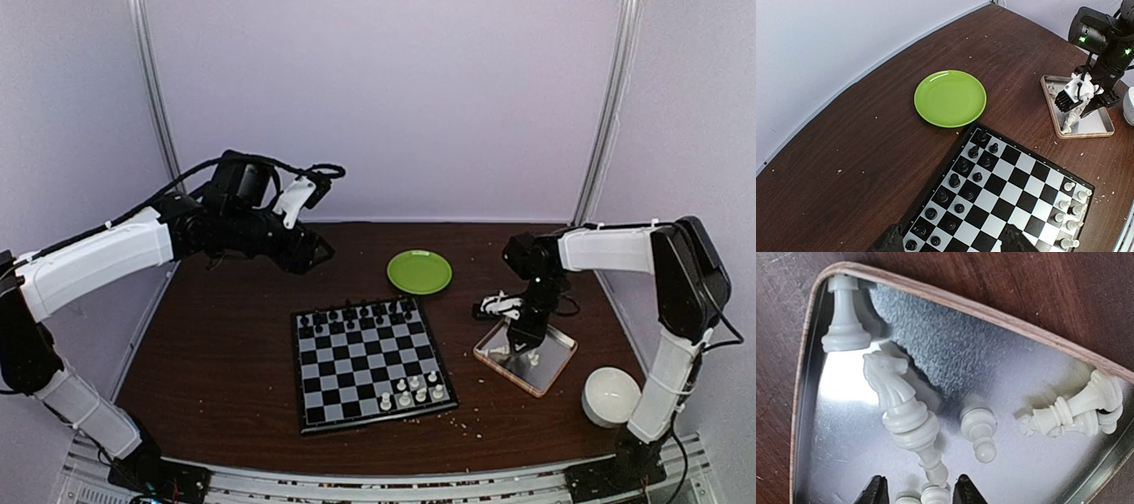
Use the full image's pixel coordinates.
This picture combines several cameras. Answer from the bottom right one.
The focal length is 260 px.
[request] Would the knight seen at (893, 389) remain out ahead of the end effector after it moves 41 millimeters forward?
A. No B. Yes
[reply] A.
